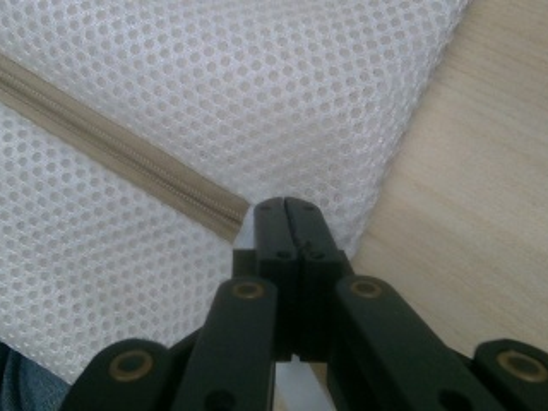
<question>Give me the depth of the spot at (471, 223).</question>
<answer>0.125 metres</answer>
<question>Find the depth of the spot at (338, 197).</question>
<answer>0.101 metres</answer>
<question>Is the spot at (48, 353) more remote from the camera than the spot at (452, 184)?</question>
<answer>nope</answer>
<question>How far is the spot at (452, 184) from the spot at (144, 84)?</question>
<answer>0.102 metres</answer>
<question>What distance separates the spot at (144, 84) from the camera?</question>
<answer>0.100 metres</answer>
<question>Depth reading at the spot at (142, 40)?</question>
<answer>0.107 metres</answer>
